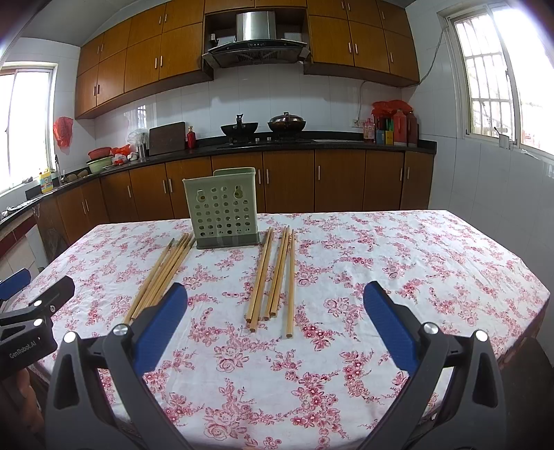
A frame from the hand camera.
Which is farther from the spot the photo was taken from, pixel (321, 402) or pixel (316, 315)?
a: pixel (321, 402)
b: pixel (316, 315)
b
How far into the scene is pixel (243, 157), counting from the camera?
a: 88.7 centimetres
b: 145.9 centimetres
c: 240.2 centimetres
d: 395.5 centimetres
b
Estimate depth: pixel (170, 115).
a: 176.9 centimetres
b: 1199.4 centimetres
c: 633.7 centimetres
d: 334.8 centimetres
a
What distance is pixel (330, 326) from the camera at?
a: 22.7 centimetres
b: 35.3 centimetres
a
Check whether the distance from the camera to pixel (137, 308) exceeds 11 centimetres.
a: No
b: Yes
b
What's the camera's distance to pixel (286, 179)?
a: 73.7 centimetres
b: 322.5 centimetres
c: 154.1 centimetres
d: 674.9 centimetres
c
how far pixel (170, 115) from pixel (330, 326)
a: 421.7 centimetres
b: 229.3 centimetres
b
